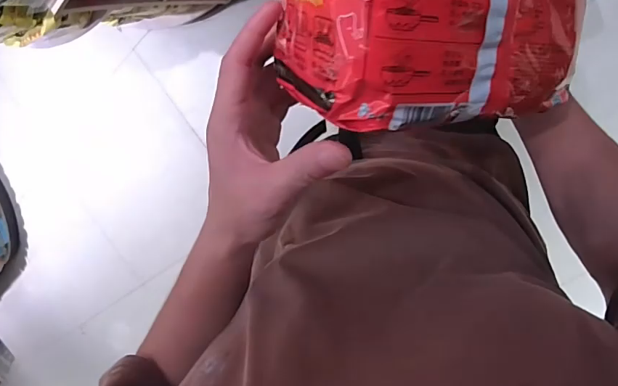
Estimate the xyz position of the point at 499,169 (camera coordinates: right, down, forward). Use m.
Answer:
(0.206, -0.027, 0.452)

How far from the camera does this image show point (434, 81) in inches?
8.33

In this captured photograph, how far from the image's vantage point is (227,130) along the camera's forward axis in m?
0.278

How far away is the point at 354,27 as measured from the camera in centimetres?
19.8

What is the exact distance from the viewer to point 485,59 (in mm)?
217

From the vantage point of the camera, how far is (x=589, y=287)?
1.221ft

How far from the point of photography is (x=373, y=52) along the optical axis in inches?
7.83

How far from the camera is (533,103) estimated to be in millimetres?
256

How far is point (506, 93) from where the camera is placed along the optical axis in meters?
0.237

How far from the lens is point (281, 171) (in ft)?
0.851
